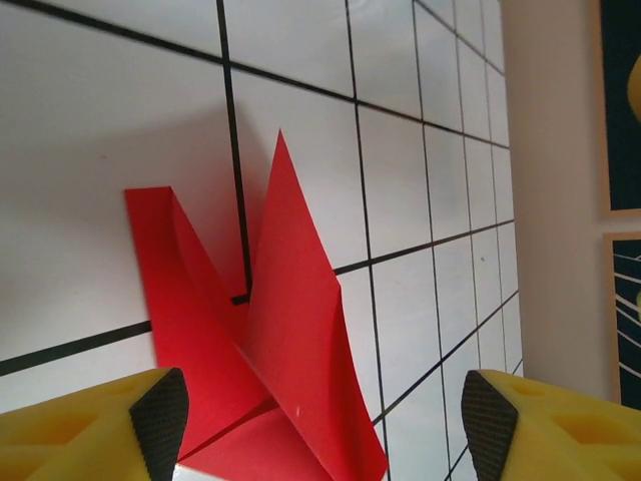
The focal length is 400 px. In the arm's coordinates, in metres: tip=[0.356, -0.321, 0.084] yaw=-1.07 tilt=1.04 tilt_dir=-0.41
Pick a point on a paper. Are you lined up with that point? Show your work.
Paper: pixel (278, 413)
Where the gripper would land if lowered straight down: (156, 352)
Gap right in the image ≈ 0.058 m
Gap up in the image ≈ -0.034 m
Image right, in the arm's axes = (cos(yaw), sin(yaw)) = (cos(-1.07), sin(-1.07)) = (0.480, -0.877)
Image up, in the arm's axes = (-sin(yaw), cos(yaw)) = (0.877, 0.480)
Move = gap right * image right + gap up * image up = 0.058 * (0.480, -0.877) + (-0.034) * (0.877, 0.480) = (-0.002, -0.067) m
Goal = tip + move = (0.356, -0.321) + (-0.002, -0.067) = (0.354, -0.388) m
Distance to move = sqrt((-0.002)^2 + (-0.067)^2) = 0.067 m
Lined up (within 0.02 m)? 0.067 >= 0.02, so no
